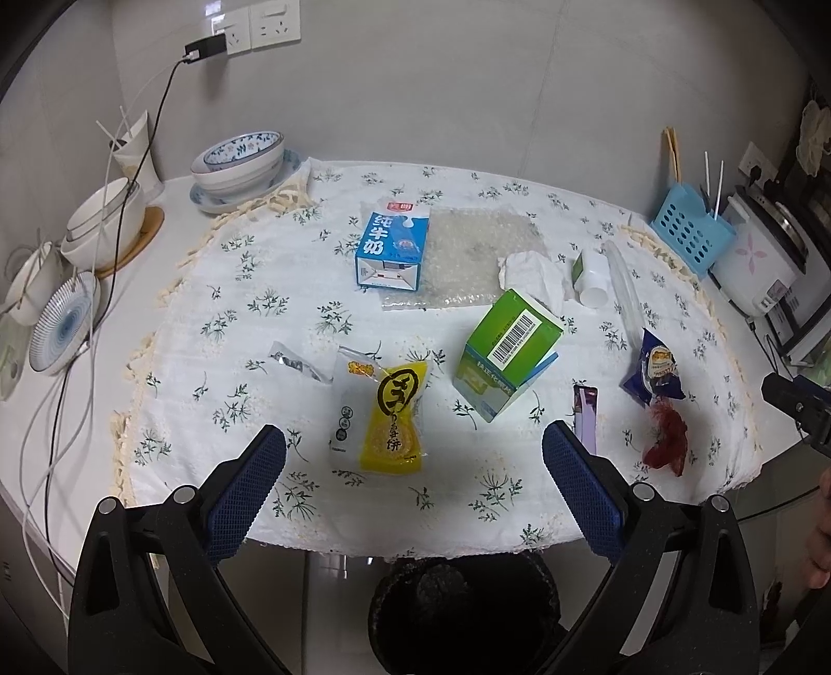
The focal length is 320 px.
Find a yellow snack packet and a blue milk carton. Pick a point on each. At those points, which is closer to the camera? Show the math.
Yellow snack packet: pixel (392, 416), depth ≈ 25.1 cm
Blue milk carton: pixel (392, 250), depth ≈ 30.2 cm
Depths: 25.1 < 30.2
Closer to the camera: yellow snack packet
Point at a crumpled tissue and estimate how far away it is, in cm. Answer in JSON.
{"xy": [530, 273], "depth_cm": 32.4}
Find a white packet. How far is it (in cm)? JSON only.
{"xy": [346, 410], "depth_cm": 25.1}
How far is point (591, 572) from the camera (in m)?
0.802
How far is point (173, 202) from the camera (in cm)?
43.7
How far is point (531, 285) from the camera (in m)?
0.314
